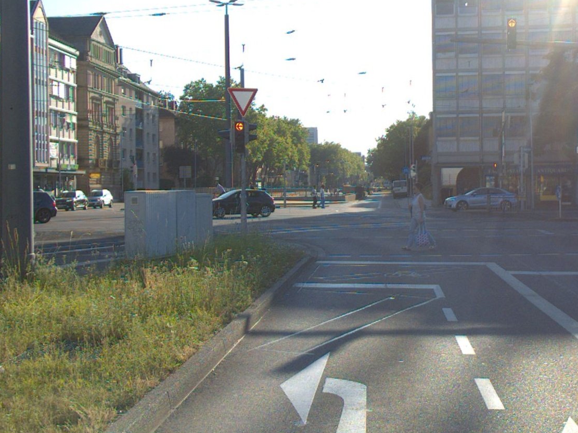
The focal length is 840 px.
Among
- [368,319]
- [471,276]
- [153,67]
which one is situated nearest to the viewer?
[368,319]

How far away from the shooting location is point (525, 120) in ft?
203

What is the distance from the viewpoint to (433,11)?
64770 mm

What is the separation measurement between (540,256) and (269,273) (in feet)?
27.1

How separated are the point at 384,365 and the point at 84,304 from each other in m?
3.62

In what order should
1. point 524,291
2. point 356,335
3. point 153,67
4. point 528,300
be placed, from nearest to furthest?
point 356,335, point 528,300, point 524,291, point 153,67

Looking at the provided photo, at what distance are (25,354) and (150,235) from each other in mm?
6449

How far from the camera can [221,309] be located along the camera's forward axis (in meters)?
9.42

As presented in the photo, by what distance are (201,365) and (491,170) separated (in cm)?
5825

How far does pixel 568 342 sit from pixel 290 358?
2.88m

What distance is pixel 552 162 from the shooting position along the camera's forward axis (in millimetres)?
61504

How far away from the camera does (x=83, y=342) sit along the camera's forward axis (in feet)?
26.9

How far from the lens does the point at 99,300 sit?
383 inches

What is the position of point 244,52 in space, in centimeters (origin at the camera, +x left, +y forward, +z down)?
(148, 2816, -525)

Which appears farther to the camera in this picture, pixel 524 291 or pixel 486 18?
pixel 486 18

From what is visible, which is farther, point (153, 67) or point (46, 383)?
point (153, 67)

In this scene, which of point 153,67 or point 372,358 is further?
point 153,67

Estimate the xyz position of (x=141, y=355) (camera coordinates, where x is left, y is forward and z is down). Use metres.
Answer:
(1.18, 6.96, 1.07)

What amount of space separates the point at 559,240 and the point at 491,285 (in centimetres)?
1101

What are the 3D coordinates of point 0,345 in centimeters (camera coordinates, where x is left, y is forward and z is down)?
(259, 791, 111)

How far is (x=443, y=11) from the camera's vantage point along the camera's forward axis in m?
64.5

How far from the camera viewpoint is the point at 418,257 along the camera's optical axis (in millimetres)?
18347

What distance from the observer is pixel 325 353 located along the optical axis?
788cm
